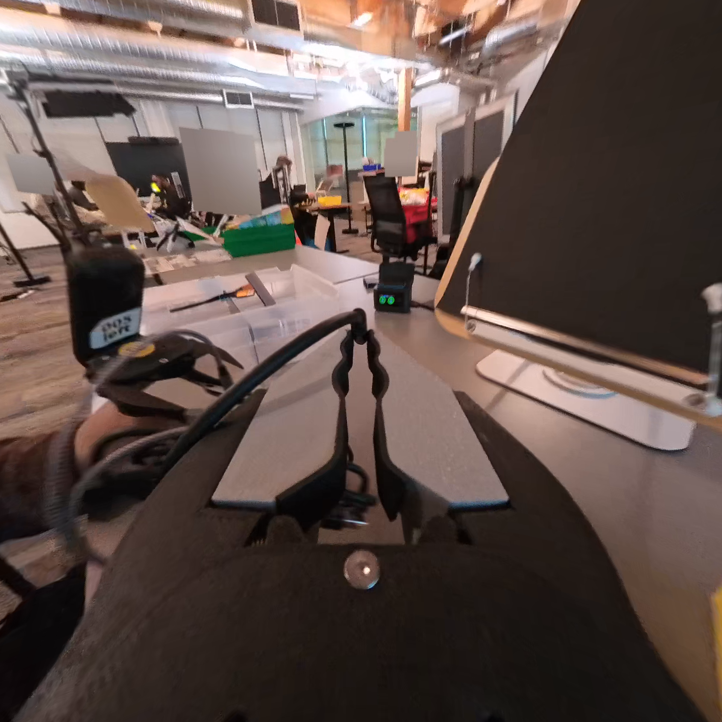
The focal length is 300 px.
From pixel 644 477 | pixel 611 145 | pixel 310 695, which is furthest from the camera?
pixel 611 145

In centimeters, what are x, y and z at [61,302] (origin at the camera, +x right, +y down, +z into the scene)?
(-333.2, -64.7, 337.4)

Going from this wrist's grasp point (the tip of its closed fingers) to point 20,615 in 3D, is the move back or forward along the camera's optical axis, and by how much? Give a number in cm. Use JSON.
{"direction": "forward", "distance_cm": 19.1}

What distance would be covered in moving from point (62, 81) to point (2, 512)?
1615 mm

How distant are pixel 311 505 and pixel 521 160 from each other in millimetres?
439

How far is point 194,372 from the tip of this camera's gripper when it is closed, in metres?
0.177

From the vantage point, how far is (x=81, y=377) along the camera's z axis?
197.2 centimetres

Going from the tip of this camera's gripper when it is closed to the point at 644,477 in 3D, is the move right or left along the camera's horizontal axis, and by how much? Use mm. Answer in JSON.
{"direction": "right", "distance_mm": 260}

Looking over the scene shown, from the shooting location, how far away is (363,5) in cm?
437.8

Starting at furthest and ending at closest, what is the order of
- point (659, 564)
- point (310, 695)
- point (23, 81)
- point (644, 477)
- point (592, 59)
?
point (23, 81) → point (592, 59) → point (644, 477) → point (659, 564) → point (310, 695)

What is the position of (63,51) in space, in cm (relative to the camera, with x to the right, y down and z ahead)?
(-407.6, -424.1, 415.4)

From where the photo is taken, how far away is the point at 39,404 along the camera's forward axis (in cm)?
173.6

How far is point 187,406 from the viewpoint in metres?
0.221

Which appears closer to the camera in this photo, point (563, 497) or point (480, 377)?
point (563, 497)

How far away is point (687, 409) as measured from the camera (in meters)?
0.233

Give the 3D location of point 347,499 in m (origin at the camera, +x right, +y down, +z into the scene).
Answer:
(-0.011, 0.112, 0.245)

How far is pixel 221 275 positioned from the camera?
0.979 metres

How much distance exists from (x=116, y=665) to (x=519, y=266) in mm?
394

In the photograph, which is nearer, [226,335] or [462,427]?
[462,427]

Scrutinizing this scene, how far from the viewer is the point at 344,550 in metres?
0.052

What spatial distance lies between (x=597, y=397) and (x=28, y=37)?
274.87 inches

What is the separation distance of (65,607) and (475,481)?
50.2 centimetres

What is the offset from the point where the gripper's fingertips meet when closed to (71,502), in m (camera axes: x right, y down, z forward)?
(-0.244, 0.134, 0.104)

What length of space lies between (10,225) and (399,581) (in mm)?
7596

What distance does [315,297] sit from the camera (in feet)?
1.447

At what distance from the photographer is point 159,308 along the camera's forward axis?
21.28 inches

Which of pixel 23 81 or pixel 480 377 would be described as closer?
pixel 480 377
